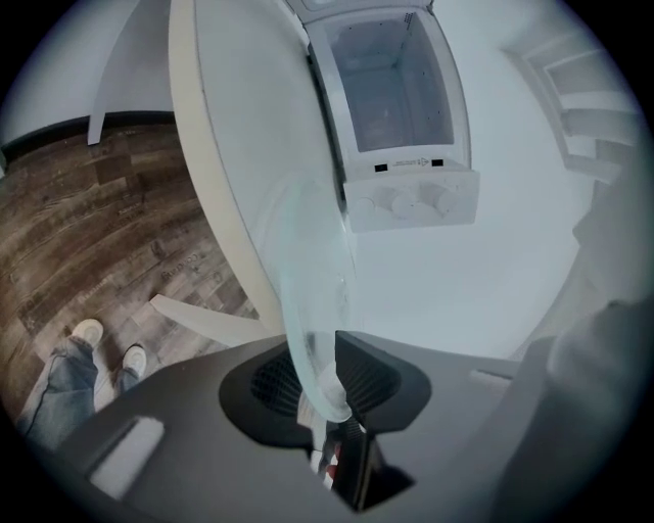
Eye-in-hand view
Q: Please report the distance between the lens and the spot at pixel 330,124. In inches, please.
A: 9
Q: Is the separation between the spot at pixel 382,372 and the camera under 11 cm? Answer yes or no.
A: Yes
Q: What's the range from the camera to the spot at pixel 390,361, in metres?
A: 0.06
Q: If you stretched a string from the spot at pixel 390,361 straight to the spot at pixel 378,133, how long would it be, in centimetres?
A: 30
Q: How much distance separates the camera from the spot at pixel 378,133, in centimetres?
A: 21
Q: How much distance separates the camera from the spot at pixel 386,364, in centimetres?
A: 6
